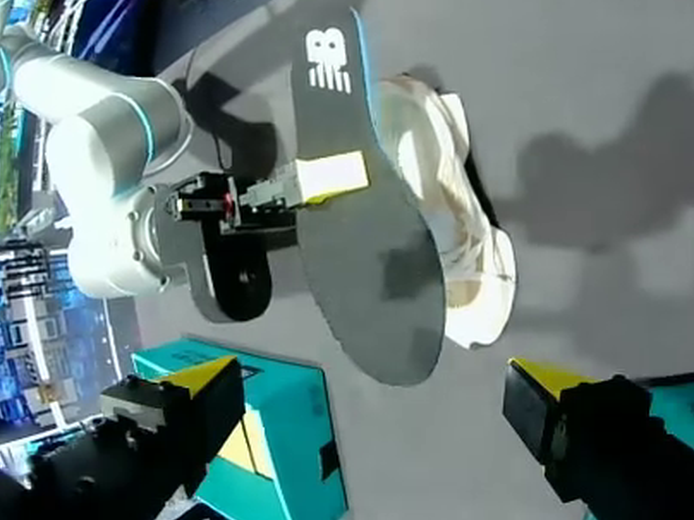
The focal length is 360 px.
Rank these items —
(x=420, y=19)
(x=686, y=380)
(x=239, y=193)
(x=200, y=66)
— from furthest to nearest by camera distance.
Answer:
(x=200, y=66) > (x=420, y=19) > (x=686, y=380) > (x=239, y=193)

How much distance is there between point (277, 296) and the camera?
556mm

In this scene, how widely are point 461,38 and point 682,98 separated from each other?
27.3 centimetres

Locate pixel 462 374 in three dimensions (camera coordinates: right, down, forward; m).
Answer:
(0.138, 0.143, 0.413)

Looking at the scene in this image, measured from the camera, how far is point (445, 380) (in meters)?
0.426

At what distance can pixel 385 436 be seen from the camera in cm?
48.4

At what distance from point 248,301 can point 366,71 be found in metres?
0.182

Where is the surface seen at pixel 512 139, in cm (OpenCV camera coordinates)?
(17.7, -12.9, 34.8)

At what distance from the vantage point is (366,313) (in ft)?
0.737

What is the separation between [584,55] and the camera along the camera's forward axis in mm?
284

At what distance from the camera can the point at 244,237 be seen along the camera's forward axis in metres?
0.269

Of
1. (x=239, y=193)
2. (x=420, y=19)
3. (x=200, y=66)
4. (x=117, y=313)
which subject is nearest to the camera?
(x=239, y=193)

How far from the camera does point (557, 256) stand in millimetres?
339

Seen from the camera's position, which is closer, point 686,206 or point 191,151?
point 686,206

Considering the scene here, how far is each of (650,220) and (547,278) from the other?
134 millimetres

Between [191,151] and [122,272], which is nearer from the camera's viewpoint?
[122,272]

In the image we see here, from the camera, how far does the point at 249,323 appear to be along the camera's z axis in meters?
0.599

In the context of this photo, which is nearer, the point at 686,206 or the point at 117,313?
the point at 686,206

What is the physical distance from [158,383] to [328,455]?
522 mm

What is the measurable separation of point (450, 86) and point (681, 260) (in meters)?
0.330

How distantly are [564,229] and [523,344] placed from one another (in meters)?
0.137

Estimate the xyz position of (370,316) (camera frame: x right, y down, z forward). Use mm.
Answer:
(14, 35, 224)

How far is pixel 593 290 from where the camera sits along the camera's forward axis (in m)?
0.321
